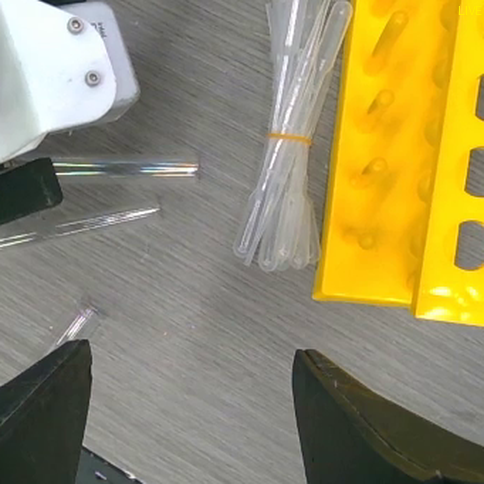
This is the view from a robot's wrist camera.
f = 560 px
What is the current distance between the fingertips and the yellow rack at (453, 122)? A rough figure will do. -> 7 inches
